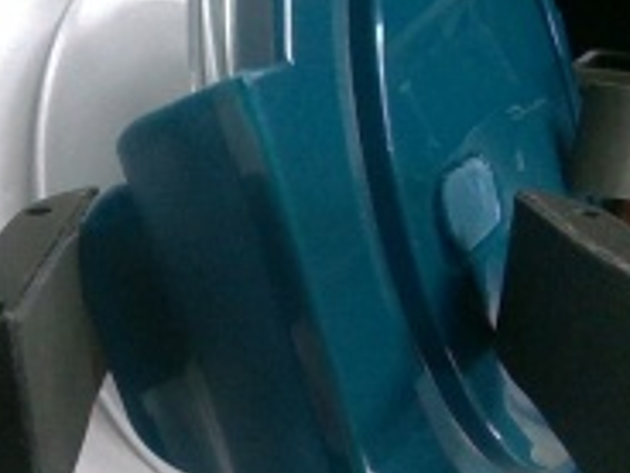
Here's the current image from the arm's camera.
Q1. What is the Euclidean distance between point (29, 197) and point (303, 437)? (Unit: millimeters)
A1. Approximately 75 mm.

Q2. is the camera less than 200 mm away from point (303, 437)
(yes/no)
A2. yes

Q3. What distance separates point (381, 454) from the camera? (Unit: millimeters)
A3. That's 84 mm.

